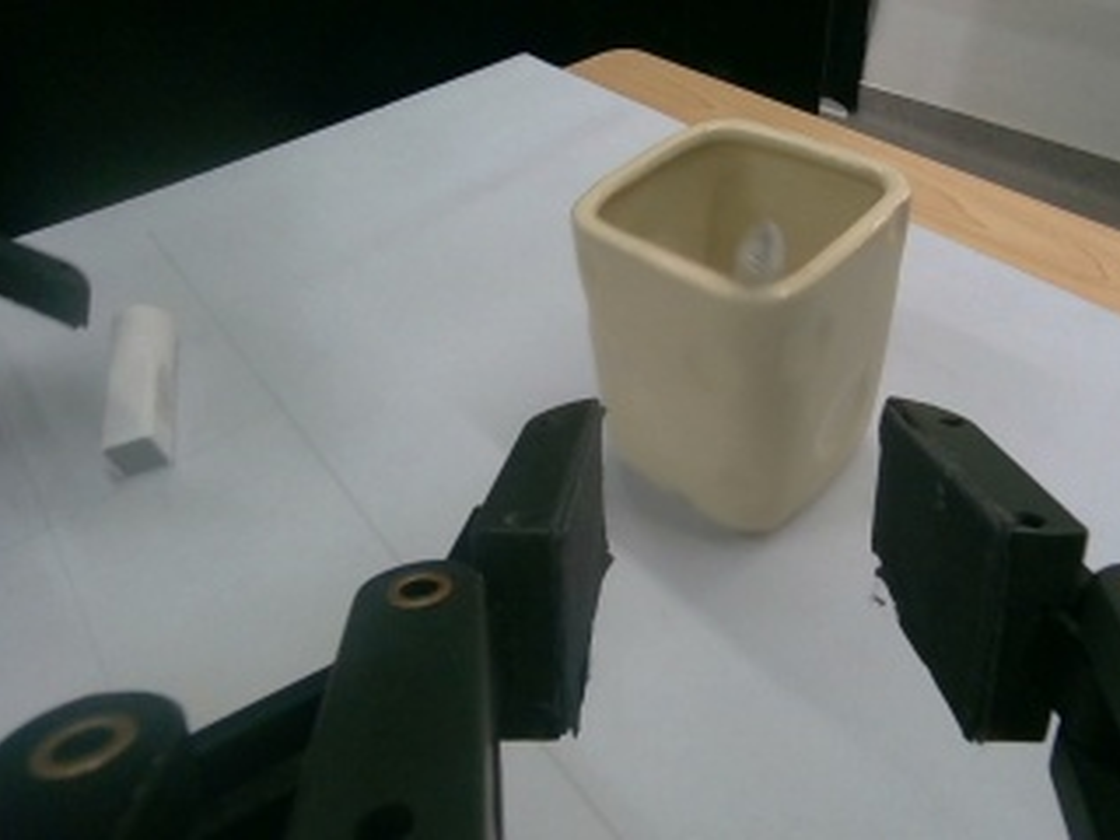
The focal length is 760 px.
Query: Give your best guess for how wide the cream square cup seen at (x=740, y=348) is.
(A) 5.9 centimeters
(B) 3.7 centimeters
(C) 9.5 centimeters
Result: (C)
